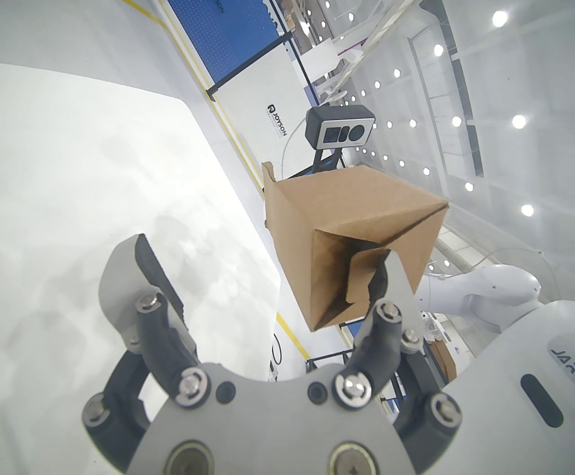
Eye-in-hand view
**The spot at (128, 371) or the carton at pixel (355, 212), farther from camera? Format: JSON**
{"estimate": "carton at pixel (355, 212)"}

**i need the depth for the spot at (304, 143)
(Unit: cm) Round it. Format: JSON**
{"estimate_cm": 270}

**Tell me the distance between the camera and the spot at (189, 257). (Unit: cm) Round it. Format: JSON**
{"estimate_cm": 35}

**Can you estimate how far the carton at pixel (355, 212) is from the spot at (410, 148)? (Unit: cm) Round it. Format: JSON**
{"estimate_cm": 633}

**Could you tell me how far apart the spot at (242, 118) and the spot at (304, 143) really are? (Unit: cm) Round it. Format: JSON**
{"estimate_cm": 84}

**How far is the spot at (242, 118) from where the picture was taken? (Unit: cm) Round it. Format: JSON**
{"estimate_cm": 270}

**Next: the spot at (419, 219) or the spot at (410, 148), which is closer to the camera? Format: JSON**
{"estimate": "spot at (419, 219)"}

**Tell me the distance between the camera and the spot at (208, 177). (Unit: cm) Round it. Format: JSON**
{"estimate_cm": 52}

